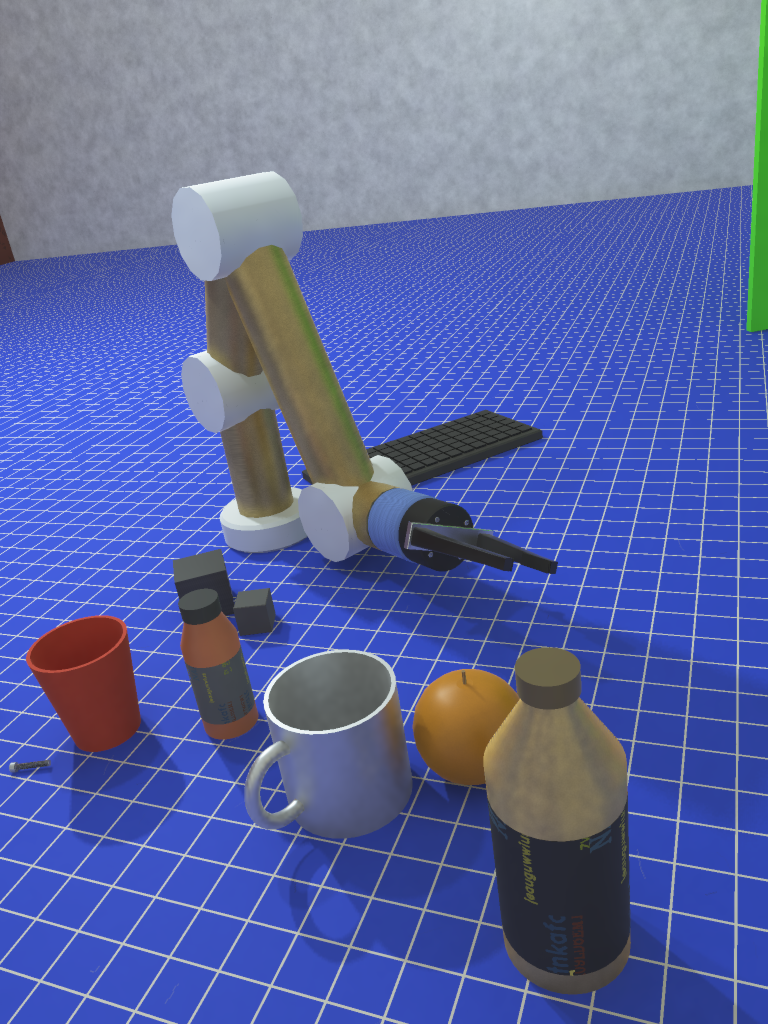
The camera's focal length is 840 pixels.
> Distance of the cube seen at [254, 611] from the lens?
About 78 centimetres
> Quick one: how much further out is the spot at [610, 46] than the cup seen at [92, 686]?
About 242 centimetres
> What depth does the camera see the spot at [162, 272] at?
About 320 centimetres
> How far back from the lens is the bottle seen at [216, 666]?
About 63 centimetres
